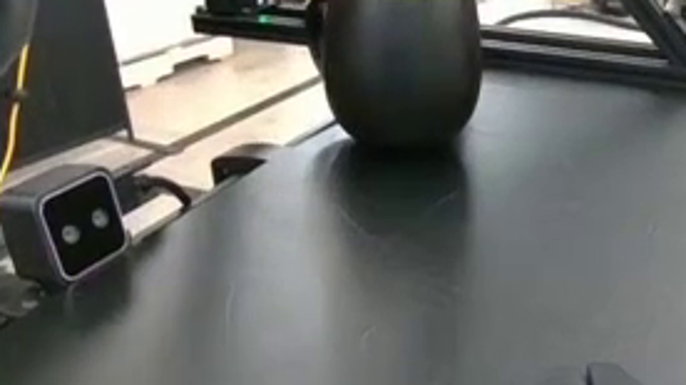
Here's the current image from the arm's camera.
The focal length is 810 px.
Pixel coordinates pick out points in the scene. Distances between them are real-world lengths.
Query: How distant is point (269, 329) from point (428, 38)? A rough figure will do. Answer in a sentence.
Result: Point (269, 329) lies at a distance from point (428, 38) of about 0.20 m.
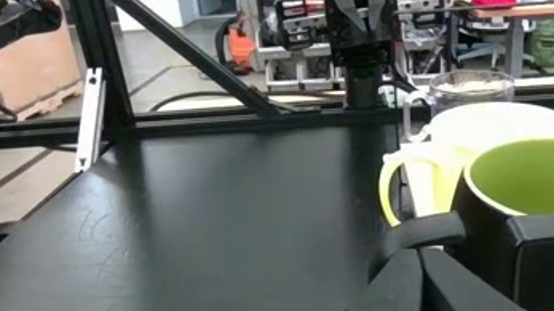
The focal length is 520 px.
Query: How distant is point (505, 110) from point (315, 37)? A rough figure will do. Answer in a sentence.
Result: Point (505, 110) lies at a distance from point (315, 37) of about 0.30 m.
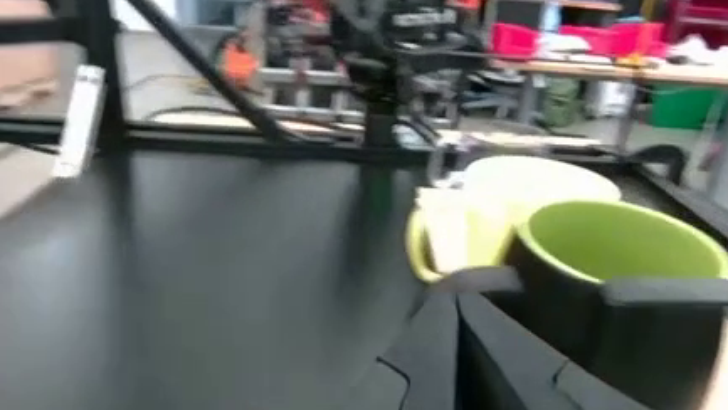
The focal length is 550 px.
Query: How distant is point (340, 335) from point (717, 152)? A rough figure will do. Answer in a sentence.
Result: Point (340, 335) lies at a distance from point (717, 152) of about 2.57 m.
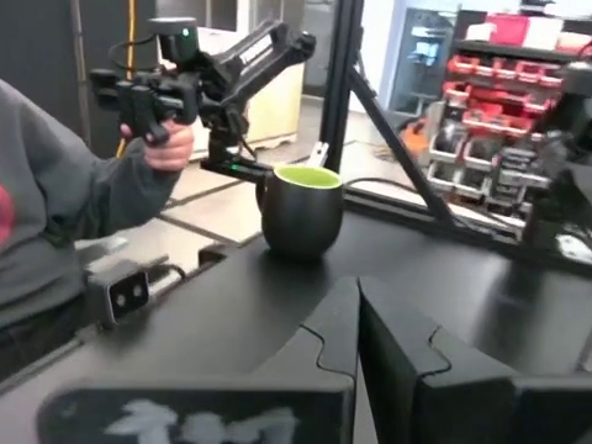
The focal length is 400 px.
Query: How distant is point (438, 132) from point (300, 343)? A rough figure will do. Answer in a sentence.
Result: Point (438, 132) lies at a distance from point (300, 343) of about 2.11 m.
